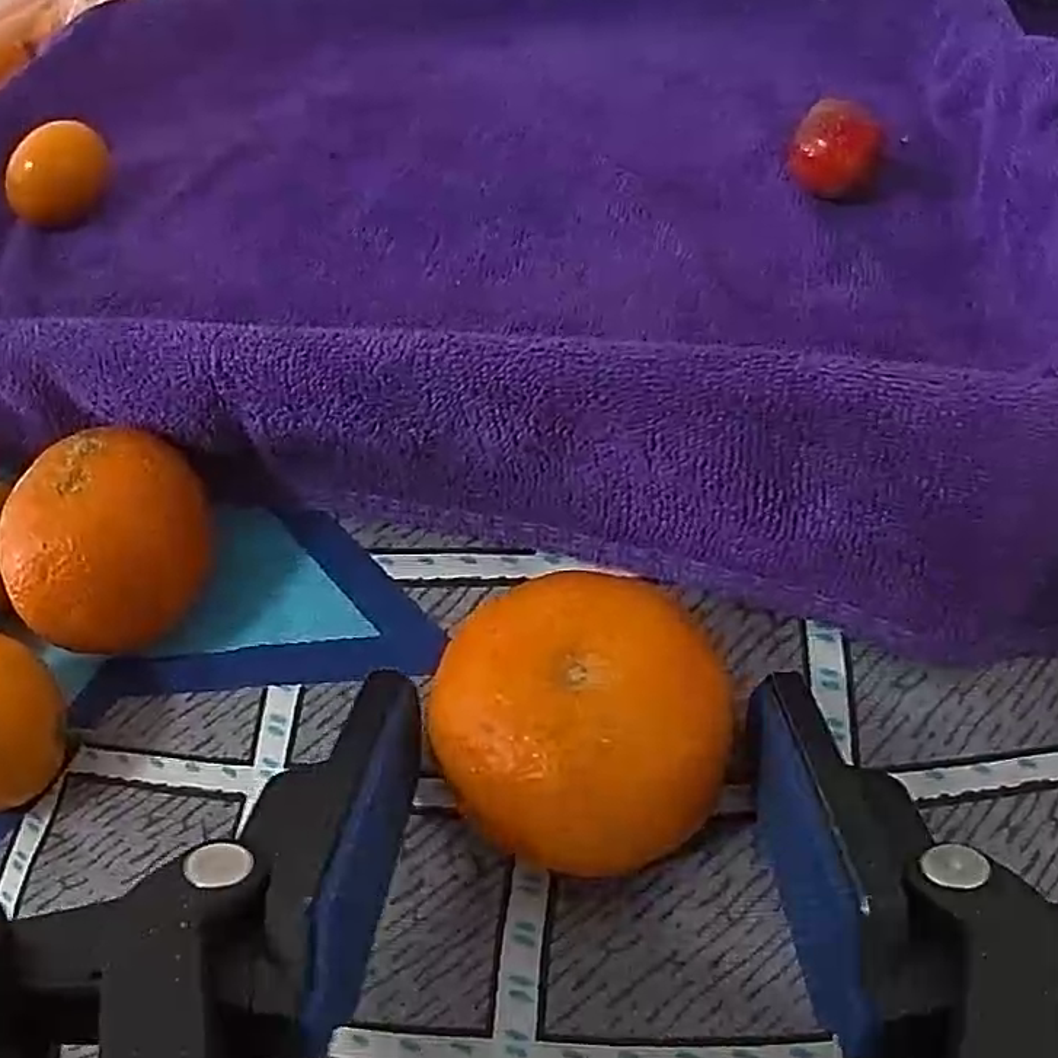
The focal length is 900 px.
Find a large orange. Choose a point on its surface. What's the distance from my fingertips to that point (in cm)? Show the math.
Where the fingertips would meet: pixel (588, 715), depth ≈ 12.9 cm
Large orange: pixel (575, 700), depth ≈ 10.2 cm
Forward = object depth - fingertip depth = 10.2 - 12.9 = -2.7 cm
Right of the fingertips ≈ -0.2 cm
Down from the fingertips ≈ -0.9 cm
Total distance = √(forward² + right² + down²) = √((-2.7)² + (-0.2)² + (-0.9)²) = 2.9 cm
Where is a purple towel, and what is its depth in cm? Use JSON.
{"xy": [454, 240], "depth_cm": 20.1}
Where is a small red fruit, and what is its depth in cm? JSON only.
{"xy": [834, 149], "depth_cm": 18.5}
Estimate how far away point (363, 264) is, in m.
0.20
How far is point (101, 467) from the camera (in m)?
0.13
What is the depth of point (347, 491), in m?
0.15
